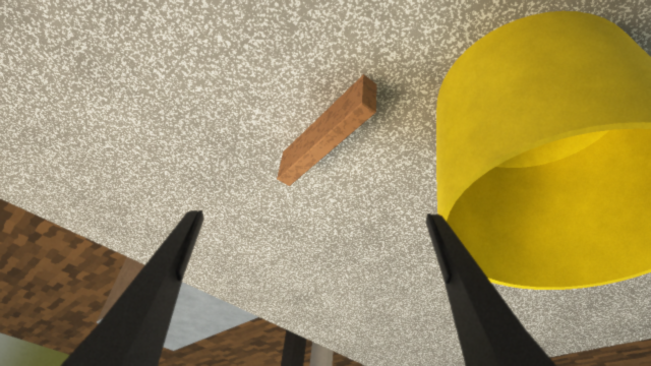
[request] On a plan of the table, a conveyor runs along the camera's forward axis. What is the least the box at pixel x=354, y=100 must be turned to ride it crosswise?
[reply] 52 degrees
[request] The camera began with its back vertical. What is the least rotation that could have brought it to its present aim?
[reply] 41 degrees
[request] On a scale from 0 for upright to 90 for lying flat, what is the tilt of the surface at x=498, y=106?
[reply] 4 degrees
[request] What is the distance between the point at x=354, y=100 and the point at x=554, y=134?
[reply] 12.8 centimeters
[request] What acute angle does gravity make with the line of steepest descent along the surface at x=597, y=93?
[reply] 3 degrees
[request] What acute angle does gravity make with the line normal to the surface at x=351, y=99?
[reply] 90 degrees
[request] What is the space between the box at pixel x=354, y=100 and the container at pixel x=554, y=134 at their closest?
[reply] 3.9 centimeters
